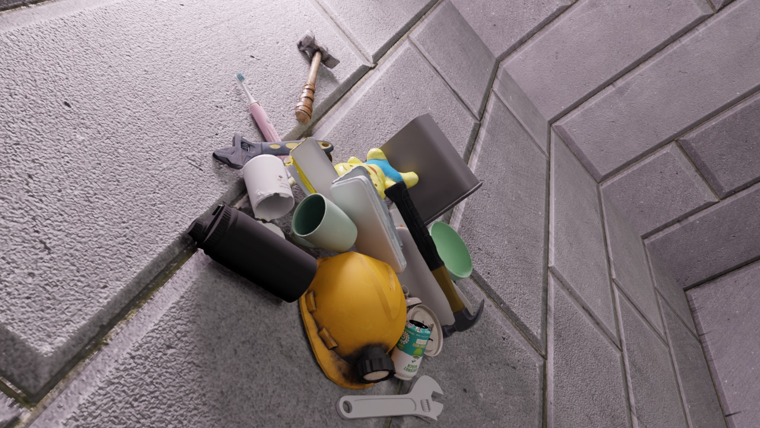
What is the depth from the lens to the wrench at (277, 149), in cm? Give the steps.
Opposite edges: (217, 149), (331, 158)
Physical span across the view ≈ 22.2 cm
Apparent span = √((331 - 217)² + (158 - 149)²) = 114 px
Focal length ≈ 540 px
Distance = focal length · physical span / apparent span = 540 · 22.2 / 114 = 105.2 cm
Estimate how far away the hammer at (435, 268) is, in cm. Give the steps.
Opposite edges: (402, 182), (463, 331)
Physical span across the view ≈ 33.0 cm
Apparent span = √((463 - 402)² + (331 - 182)²) = 161 px
Distance = focal length · physical span / apparent span = 540 · 33.0 / 161 = 110.7 cm
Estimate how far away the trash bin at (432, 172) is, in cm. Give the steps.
Opposite edges: (400, 129), (455, 205)
Physical span across the view ≈ 22.7 cm
Apparent span = √((455 - 400)² + (205 - 129)²) = 94 px
Distance = focal length · physical span / apparent span = 540 · 22.7 / 94 = 130.4 cm
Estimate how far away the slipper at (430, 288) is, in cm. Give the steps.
Opposite edges: (396, 227), (476, 312)
Physical span across the view ≈ 25.6 cm
Apparent span = √((476 - 396)² + (312 - 227)²) = 117 px
Distance = focal length · physical span / apparent span = 540 · 25.6 / 117 = 118.2 cm
